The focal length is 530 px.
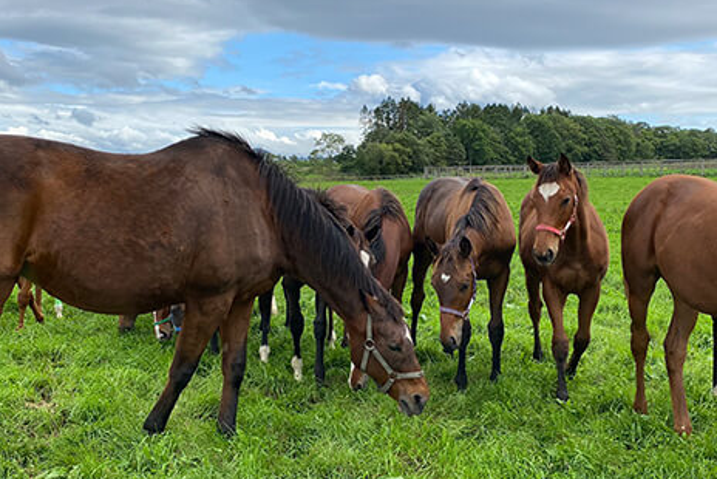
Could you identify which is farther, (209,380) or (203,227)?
(209,380)

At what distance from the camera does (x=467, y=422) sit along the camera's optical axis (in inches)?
184

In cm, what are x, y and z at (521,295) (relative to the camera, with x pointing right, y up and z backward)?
(298, -104, -946)

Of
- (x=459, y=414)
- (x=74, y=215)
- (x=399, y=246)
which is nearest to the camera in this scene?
(x=74, y=215)

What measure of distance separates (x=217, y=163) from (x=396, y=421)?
2739mm

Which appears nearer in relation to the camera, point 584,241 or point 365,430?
point 365,430

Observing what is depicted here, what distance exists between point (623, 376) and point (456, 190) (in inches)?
133

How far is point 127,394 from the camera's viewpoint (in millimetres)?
5226

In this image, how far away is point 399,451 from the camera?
4.15 metres

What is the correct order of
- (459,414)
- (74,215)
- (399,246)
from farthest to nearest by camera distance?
(399,246), (459,414), (74,215)

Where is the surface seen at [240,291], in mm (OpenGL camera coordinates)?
(-1007, -450, -4555)

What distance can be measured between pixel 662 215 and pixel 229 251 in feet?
13.1

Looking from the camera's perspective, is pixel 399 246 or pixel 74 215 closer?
pixel 74 215

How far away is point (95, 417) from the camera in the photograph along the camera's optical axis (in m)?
4.85

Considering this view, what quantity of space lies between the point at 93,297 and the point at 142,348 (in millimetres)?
2695

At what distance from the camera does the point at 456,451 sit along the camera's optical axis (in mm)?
4026

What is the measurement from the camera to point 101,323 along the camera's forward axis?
25.2 feet

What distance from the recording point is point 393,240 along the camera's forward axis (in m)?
6.50

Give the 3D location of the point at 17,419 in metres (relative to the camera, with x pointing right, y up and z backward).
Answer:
(-3.02, -1.61, -4.75)

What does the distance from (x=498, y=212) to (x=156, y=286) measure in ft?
12.4

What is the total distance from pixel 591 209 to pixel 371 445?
11.9 feet

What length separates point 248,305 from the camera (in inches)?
189

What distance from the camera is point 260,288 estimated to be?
15.4 ft
